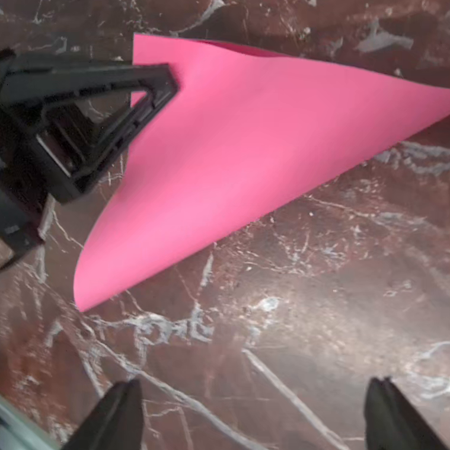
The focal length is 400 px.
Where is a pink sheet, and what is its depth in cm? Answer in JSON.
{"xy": [269, 123], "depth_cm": 18.0}
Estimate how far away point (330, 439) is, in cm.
21.0
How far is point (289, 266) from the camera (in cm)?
21.9
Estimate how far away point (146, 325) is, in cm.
27.8
